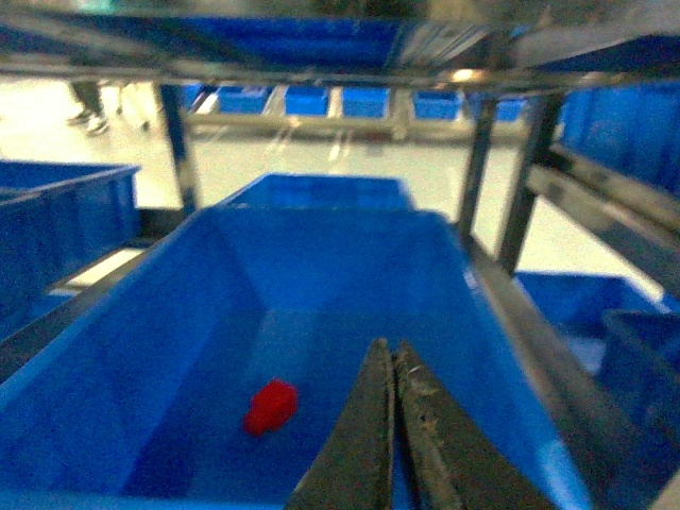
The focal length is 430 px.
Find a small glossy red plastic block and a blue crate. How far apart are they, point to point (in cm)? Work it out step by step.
Small glossy red plastic block: pixel (274, 403), depth ≈ 43.8 cm
Blue crate: pixel (244, 308), depth ≈ 63.6 cm
Offset across the image ≈ 10.9 cm
Depth offset = 63.6 − 43.8 = 19.8 cm
Total distance = √(offset across the image² + depth offset²) = √(10.9² + 19.8²) = 22.6 cm
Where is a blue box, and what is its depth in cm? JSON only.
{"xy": [274, 190], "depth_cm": 100.0}
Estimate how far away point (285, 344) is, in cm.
57.6
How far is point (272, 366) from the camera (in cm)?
53.7
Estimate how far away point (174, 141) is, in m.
0.94
